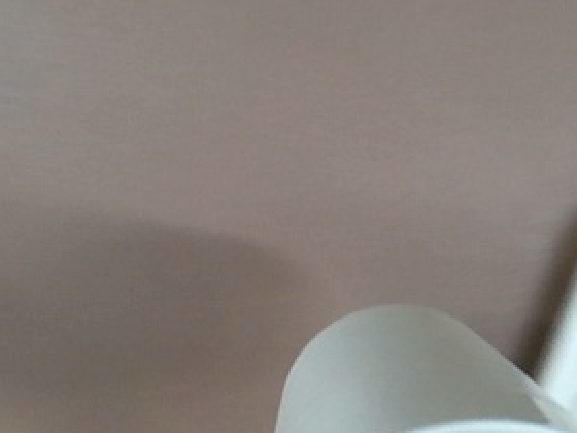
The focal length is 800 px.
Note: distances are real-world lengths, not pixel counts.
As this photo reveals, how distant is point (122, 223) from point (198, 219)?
0.086ft

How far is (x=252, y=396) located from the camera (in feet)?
0.94

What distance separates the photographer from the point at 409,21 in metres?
0.28

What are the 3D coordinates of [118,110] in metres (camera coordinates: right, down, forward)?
(-0.057, -0.036, 0.275)

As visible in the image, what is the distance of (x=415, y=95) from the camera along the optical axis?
0.28 m

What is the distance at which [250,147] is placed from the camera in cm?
27.8

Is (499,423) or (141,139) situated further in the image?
(141,139)

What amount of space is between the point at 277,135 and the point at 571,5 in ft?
0.37

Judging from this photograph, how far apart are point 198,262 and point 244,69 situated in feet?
0.22

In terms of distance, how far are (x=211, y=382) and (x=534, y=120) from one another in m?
0.15

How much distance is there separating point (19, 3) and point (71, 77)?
29mm

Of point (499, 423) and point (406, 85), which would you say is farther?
point (406, 85)

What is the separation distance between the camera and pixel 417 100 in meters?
0.28

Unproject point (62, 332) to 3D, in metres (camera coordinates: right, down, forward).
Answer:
(-0.079, 0.041, 0.279)

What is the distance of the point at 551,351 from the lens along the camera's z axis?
0.29 meters

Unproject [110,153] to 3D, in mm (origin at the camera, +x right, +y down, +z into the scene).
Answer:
(-60, -21, 276)

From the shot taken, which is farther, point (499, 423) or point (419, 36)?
point (419, 36)

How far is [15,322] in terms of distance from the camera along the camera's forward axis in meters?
0.28

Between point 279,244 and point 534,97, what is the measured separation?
10.4cm

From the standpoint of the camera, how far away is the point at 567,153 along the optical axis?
0.29m

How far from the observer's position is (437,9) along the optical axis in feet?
0.92
